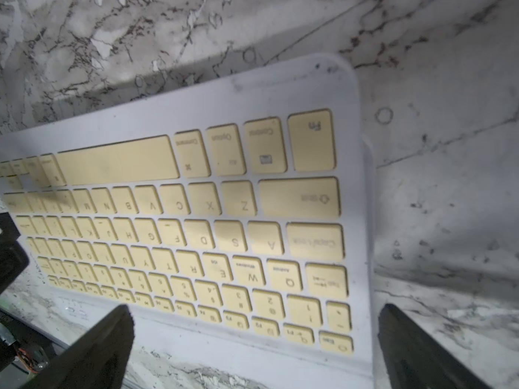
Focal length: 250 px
Q1. Am I, at my fingertips, closer than 20 millimeters to the pale yellow keypad at (238, 194)? Return a boolean.
A1. false

